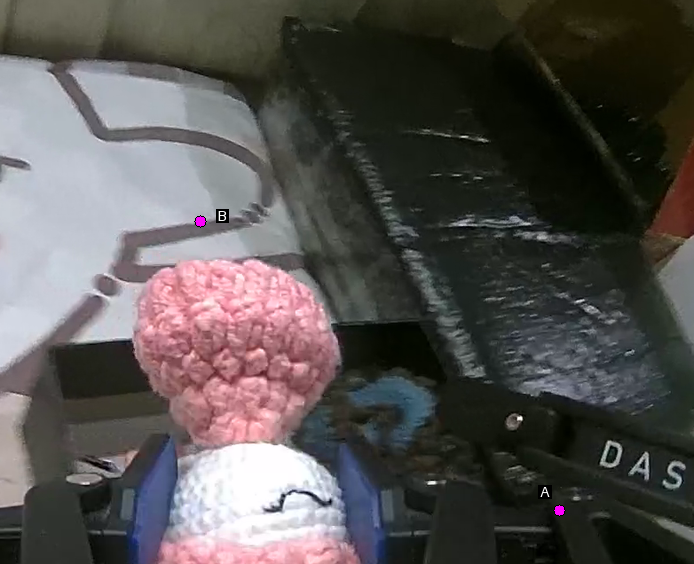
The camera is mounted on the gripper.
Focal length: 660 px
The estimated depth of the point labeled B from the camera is 397 mm.
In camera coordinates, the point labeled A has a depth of 94 mm.
